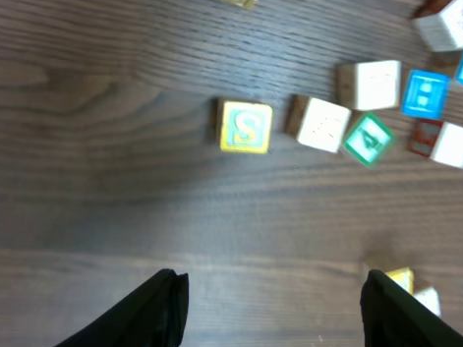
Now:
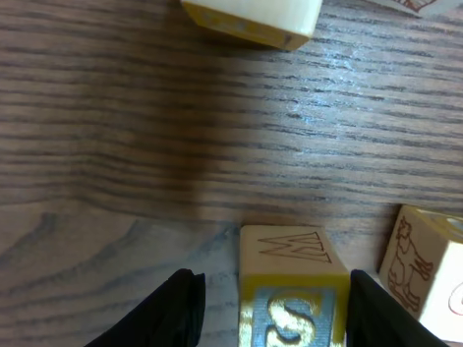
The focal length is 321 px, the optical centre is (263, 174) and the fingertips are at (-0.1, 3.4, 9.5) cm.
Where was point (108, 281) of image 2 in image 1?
[141, 125]
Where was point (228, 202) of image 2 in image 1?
[211, 84]
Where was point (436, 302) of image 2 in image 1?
[306, 126]
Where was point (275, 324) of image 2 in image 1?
[238, 130]
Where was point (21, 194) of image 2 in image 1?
[100, 69]
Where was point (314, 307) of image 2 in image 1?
[256, 122]
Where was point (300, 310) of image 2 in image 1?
[249, 124]
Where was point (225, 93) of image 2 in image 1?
[213, 26]
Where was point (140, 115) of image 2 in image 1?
[170, 32]
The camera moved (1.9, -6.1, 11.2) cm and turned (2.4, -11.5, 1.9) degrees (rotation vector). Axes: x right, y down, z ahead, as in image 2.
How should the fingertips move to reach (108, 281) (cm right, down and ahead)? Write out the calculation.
In image 1: (141, 125)
Lens distortion: small
Corrected for the turn = (141, 125) rotated by (-2.4, 11.5, -1.9) degrees = (210, 144)
Parallax in y = 144 − 281 = -137 px
Pixels from centre = 144 − 174 = -30 px
Depth = (focal length × move down − pixels from centre × move ahead) ÷ parallax = (321 × (-6.1) − (-30) × 11.2) ÷ (-137) = (-1958.1 − (-336)) ÷ (-137) = -1622.1 ÷ (-137) = 11.8 cm
Right of the camera = (x − centre x) × depth ÷ focal length = (108 − 263) × 11.8 ÷ 321 = -5.7 cm
Down from the camera = (y − centre y) × depth ÷ focal length = (281 − 174) × 11.8 ÷ 321 = 3.9 cm
Offset = (right, down, depth) − fingertips = (-5.7, 3.9, 11.8) − (-0.1, 3.4, 9.5) = (-5.6, 0.5, 2.3) cm
If I closed now, would that point be between the fingertips? no
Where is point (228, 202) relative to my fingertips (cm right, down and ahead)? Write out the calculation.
In image 1: (211, 84)
Lens distortion: small
Corrected for the turn = (211, 84) rotated by (-2.4, 11.5, -1.9) degrees = (273, 100)
Parallax in y = 100 − 202 = -102 px
Pixels from centre = 100 − 174 = -74 px
Depth = (focal length × move down − pixels from centre × move ahead) ÷ parallax = (321 × (-6.1) − (-74) × 11.2) ÷ (-102) = (-1958.1 − (-828.8)) ÷ (-102) = -1129.3 ÷ (-102) = 11.1 cm
Right of the camera = (x − centre x) × depth ÷ focal length = (228 − 263) × 11.1 ÷ 321 = -1.2 cm
Down from the camera = (y − centre y) × depth ÷ focal length = (202 − 174) × 11.1 ÷ 321 = 1.0 cm
Offset = (right, down, depth) − fingertips = (-1.2, 1.0, 11.1) − (-0.1, 3.4, 9.5) = (-1.1, -2.4, 1.6) cm
If I closed now, would that point be between the fingertips? no
